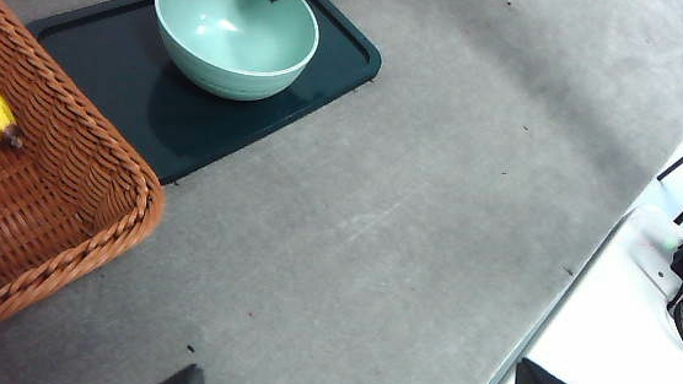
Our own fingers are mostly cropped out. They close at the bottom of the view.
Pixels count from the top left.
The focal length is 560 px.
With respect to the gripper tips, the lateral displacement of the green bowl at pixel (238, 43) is 0.106 m to the left.
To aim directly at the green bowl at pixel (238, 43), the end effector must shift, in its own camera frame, up.
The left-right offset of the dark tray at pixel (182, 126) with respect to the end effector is 0.136 m to the left.
